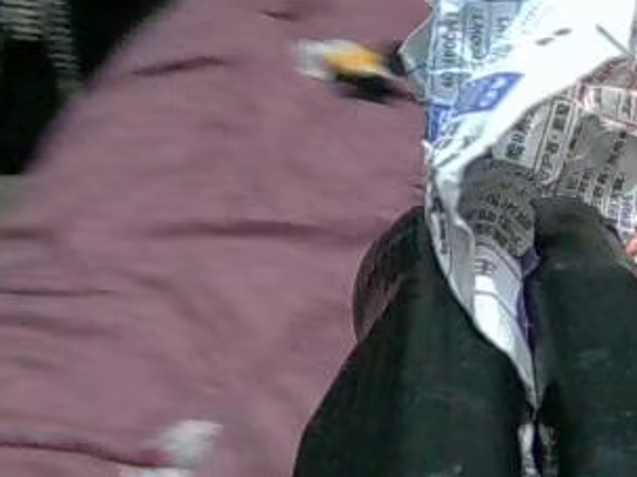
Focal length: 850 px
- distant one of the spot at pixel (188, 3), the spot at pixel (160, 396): The spot at pixel (188, 3).
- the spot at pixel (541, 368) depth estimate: 0.067 meters.
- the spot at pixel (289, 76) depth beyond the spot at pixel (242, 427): 0.312 meters.
